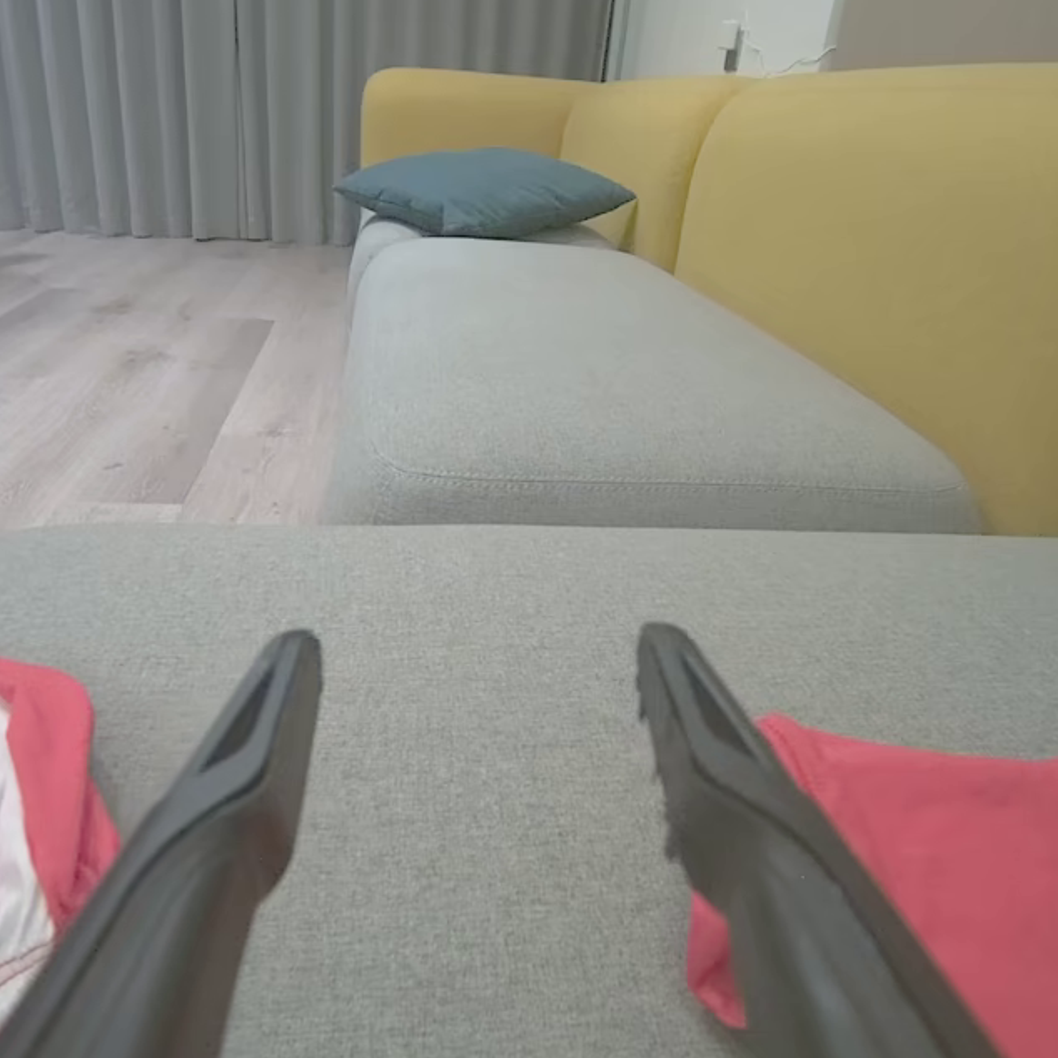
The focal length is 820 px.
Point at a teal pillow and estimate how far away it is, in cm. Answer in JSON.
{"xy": [463, 192], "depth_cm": 159.3}
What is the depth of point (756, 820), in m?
0.074
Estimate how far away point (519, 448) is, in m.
0.659
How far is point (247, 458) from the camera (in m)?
1.464
